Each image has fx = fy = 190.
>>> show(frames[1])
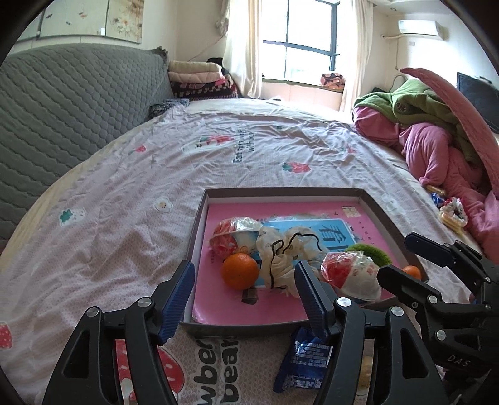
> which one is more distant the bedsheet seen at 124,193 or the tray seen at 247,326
the bedsheet
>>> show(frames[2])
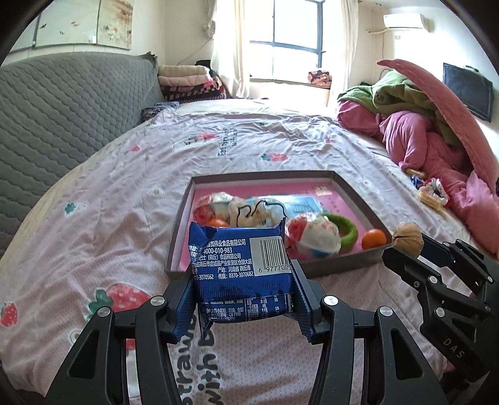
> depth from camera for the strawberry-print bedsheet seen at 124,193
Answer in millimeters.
353 mm
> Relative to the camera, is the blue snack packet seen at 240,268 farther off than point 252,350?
no
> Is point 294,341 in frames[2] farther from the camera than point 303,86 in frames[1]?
no
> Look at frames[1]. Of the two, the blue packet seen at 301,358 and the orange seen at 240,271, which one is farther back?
the orange
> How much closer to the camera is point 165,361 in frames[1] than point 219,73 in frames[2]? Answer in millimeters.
1893 mm
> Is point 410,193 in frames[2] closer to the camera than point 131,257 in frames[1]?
no
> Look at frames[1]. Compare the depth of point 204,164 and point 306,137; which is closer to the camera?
point 204,164
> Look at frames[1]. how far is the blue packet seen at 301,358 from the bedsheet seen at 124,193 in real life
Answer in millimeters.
397 mm
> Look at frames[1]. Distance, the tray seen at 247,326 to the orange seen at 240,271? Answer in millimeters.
59 mm
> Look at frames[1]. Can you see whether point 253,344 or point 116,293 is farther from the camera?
point 116,293
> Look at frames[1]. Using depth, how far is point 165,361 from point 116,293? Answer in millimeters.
104 mm
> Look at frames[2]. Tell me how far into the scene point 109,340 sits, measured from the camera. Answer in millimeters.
47 mm
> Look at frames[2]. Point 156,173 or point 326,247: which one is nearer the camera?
point 326,247
